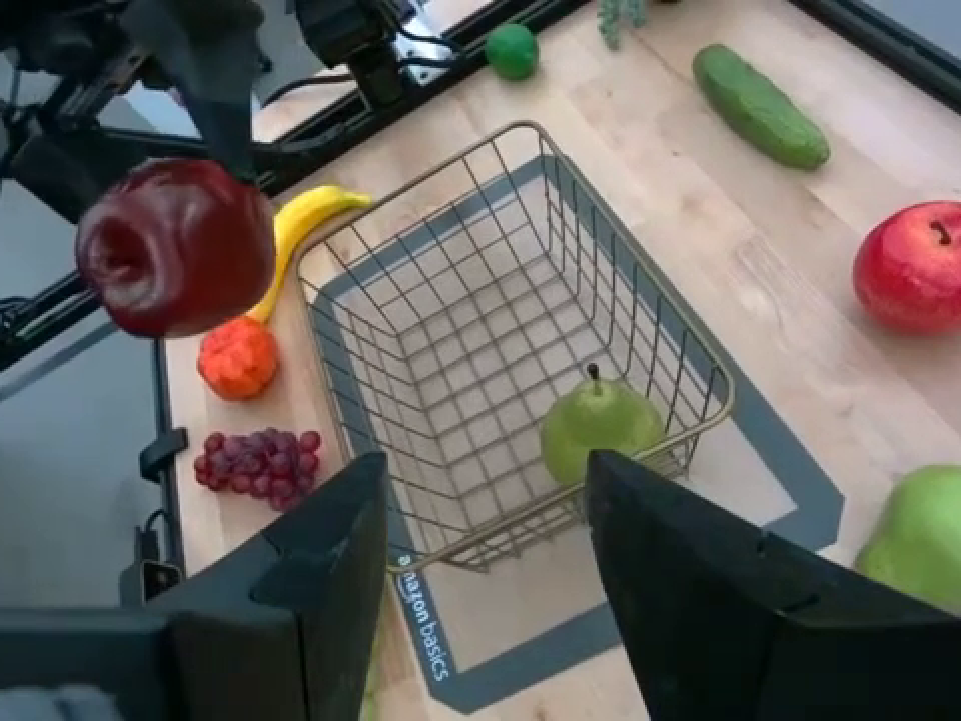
**Question:** In standard pixel coordinates, does the red apple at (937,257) have a smaller x-coordinate than the green pear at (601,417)?
**Answer:** no

**Question:** If a wipe transition reveals the image starting from the right edge, is the gripper revealed before or after the green pear?
**Answer:** after

**Question:** After exchanging the two side halves of this picture, would the right half contain the red apple?
**Answer:** no

